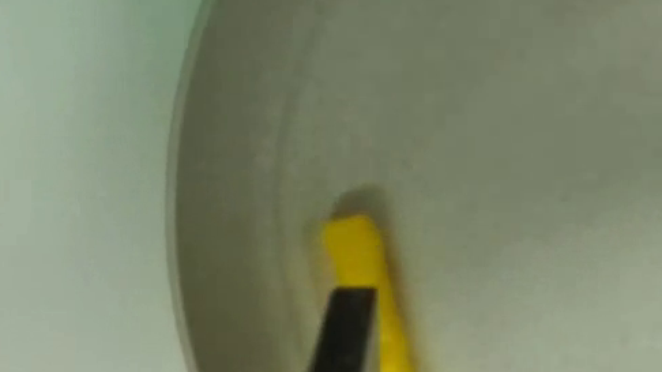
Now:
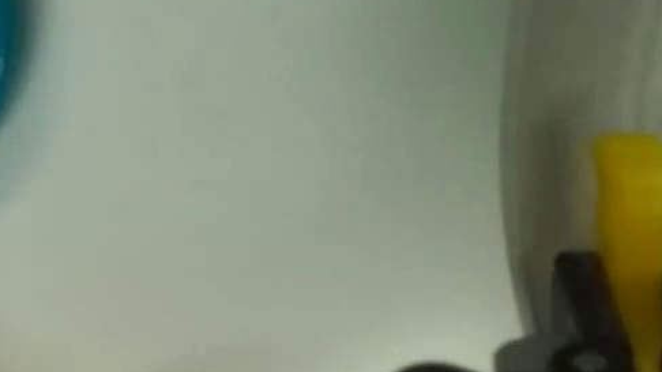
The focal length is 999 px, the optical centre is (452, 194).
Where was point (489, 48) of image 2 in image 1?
[139, 204]
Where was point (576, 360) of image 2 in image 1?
on the gripper
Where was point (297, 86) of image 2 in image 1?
[1, 238]
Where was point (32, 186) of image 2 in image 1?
out of view
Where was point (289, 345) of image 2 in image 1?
out of view
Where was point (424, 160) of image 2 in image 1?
[100, 290]
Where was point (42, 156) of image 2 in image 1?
out of view
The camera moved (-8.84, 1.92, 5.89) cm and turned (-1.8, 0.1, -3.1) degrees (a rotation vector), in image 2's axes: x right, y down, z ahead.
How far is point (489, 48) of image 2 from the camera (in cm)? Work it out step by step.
In image 1: (139, 204)
Lens distortion: small
Without the rotation = (139, 204) rotated by (1.8, -0.1, 3.1) degrees = (138, 156)
Disparity in x = 138 − 489 = -351 px
Pixels from centre = 138 − 452 = -314 px
Depth = (focal length × move right − pixels from centre × move ahead) / disparity = (999 × (-8.84) − (-314) × 5.89) / (-351) = (-8831.16 − (-1849.46)) / (-351) = -6981.7 / (-351) = 19.9 cm
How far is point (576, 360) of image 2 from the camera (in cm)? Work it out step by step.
In image 1: it moves with the camera, so can't triangulate
Depth ≈ 12.8 cm
